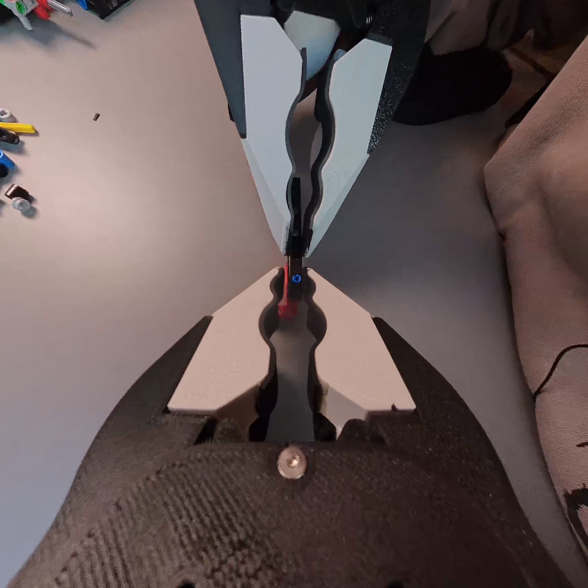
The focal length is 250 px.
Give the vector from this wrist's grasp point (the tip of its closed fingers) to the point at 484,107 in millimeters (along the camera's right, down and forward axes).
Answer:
(203, -184, 110)

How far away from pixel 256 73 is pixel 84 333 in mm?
157

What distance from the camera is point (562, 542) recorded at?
6.40 inches

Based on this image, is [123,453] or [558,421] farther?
[558,421]

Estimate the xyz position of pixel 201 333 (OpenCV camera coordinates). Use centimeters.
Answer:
(-3.3, 1.4, 8.8)

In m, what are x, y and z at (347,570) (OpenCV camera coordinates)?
(0.008, 0.043, 0.038)

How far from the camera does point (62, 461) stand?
12.2cm

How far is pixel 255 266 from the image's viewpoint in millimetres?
170

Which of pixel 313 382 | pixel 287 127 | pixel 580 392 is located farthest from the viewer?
pixel 580 392

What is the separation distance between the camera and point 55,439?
0.124 meters

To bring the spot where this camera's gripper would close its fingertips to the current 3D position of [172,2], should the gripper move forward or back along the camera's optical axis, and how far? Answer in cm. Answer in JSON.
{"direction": "forward", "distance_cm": 6.2}

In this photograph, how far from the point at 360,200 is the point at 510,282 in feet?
0.475

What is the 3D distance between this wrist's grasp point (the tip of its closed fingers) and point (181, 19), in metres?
0.248

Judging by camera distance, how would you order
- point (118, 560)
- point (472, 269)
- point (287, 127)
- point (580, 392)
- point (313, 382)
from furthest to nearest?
point (472, 269)
point (580, 392)
point (287, 127)
point (313, 382)
point (118, 560)

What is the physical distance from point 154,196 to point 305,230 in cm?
10.7

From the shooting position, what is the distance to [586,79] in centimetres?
15.5

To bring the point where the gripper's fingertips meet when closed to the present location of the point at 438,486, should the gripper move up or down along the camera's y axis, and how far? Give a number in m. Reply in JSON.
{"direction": "down", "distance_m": 0.051}

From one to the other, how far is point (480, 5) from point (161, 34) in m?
0.260

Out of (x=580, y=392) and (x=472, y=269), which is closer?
(x=580, y=392)

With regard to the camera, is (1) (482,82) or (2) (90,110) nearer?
(2) (90,110)

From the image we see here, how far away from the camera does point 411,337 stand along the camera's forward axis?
0.180 meters

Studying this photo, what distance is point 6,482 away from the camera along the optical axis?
0.381 ft

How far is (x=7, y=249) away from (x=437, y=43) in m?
0.370

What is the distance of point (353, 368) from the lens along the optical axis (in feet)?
0.247

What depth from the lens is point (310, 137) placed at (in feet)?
0.683

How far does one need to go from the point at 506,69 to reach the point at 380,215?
0.241 meters

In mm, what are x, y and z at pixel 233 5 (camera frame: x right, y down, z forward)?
(-23, -109, 93)
